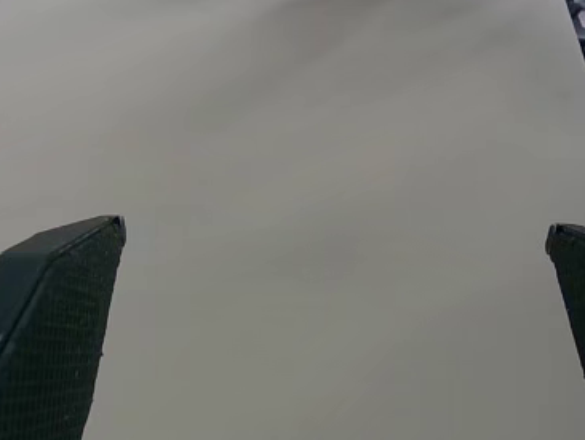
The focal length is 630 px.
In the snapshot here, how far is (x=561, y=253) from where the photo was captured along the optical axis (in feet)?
0.325

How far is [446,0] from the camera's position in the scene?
1.284 feet

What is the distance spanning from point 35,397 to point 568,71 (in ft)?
1.066

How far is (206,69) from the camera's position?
1.185 feet

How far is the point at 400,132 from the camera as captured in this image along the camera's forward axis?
30.2 cm

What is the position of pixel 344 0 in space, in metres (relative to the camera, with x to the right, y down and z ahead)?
(0.033, -0.142, 0.404)

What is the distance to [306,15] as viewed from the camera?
0.395 metres

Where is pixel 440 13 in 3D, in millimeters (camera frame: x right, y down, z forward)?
(90, -126, 381)

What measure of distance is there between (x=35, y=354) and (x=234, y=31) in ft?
1.142

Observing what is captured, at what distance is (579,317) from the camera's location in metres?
0.092

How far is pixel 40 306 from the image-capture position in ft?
0.228

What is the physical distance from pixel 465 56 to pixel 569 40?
0.060m

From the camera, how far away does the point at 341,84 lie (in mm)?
338

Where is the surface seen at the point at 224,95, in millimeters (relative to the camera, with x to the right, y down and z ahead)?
(-37, -68, 342)

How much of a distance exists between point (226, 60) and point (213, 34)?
34mm

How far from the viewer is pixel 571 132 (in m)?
0.291
